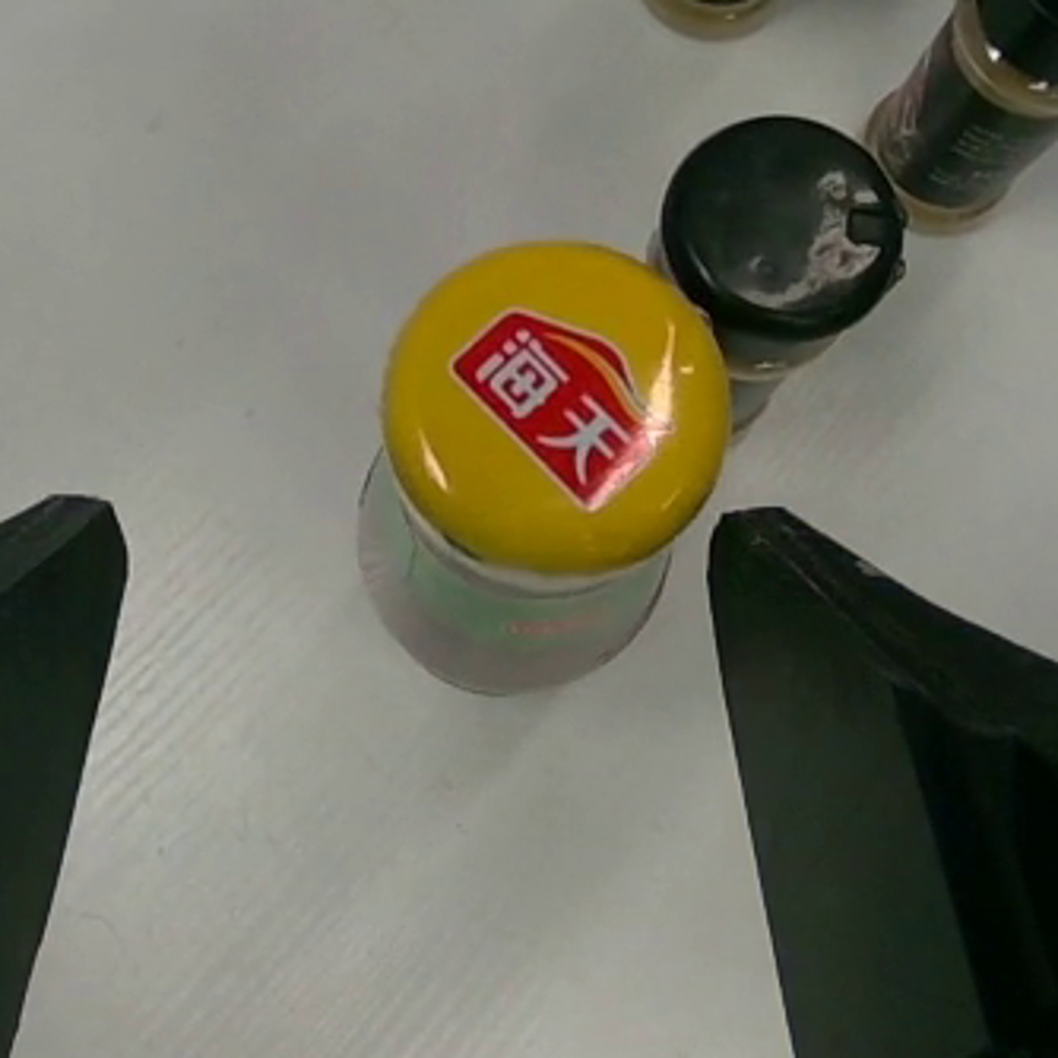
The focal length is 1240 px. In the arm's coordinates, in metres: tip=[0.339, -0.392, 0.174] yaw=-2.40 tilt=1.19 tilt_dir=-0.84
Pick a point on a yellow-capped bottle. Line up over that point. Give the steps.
Yellow-capped bottle: at (555, 384)
Going straight down, the gripper lands at: (410, 528)
Error right in the image ≈ 0.014 m
Error up in the image ≈ 0.005 m
Image right, in the arm's axes = (cos(yaw), sin(yaw)) = (cos(-2.40), sin(-2.40)) = (-0.737, -0.675)
Image up, in the arm's axes = (-sin(yaw), cos(yaw)) = (0.675, -0.737)
Move = error right * image right + error up * image up = 0.014 * (-0.737, -0.675) + 0.005 * (0.675, -0.737) = (-0.007, -0.013) m
New position = tip + move = (0.339, -0.392) + (-0.007, -0.013) = (0.332, -0.405) m
Length of the move = sqrt((-0.007)^2 + (-0.013)^2) = 0.015 m
Lined up to begin with (within 0.02 m)? 0.015 < 0.02, so yes
